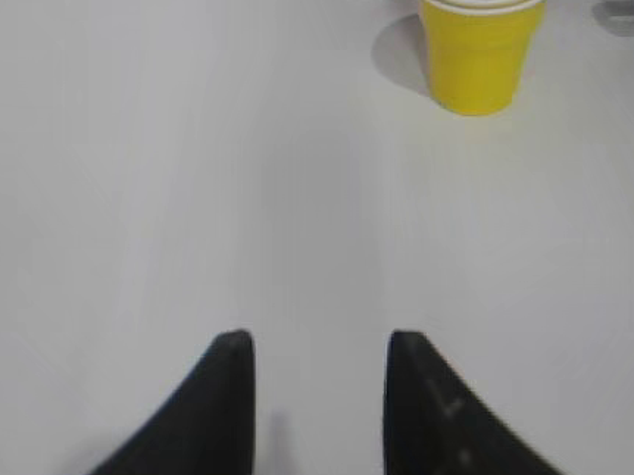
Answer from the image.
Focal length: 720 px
[request] From where this photo was taken, how far away is the point at (x=180, y=156)?
A. 20 centimetres B. 78 centimetres C. 40 centimetres
[reply] C
[request] How far is the point at (x=77, y=268) from me, looking through this camera?
A. 36 centimetres B. 131 centimetres C. 68 centimetres
[reply] A
[request] Distance of the point at (x=353, y=2) relative to the point at (x=77, y=268)?
A. 42 centimetres B. 70 centimetres C. 25 centimetres D. 117 centimetres
[reply] C
[request] Can you tell how far the point at (x=559, y=103) is from the camera?
A. 40 centimetres B. 26 centimetres
[reply] A
[request] How far apart, point to point, are the point at (x=141, y=59) and the point at (x=180, y=156)?
A. 24 centimetres B. 37 centimetres C. 15 centimetres D. 10 centimetres
[reply] D
[request] how far away is the point at (x=392, y=313) from the point at (x=65, y=450)
A. 7 centimetres B. 15 centimetres C. 31 centimetres
[reply] B
[request] Check: the point at (x=65, y=450) nearer than 20 centimetres to camera?
A. No B. Yes
[reply] A
[request] Would the point at (x=392, y=313) be farther from the viewpoint than the point at (x=353, y=2)?
A. No B. Yes
[reply] A
